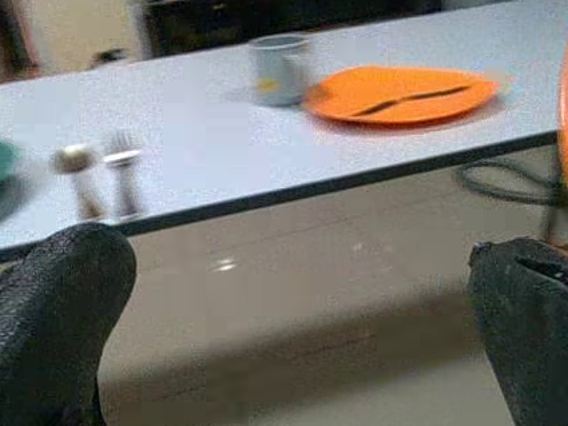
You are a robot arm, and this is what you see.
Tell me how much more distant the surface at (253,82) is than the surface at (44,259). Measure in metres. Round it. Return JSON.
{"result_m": 0.75}
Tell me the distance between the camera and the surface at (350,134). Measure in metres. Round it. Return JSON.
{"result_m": 0.60}
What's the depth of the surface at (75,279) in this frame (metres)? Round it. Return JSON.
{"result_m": 0.08}
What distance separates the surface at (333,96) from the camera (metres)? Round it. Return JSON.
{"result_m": 0.71}
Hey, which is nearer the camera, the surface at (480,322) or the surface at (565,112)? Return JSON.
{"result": "surface at (480,322)"}
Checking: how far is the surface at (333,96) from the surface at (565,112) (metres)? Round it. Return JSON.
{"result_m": 0.49}
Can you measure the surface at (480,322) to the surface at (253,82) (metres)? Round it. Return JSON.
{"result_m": 0.77}
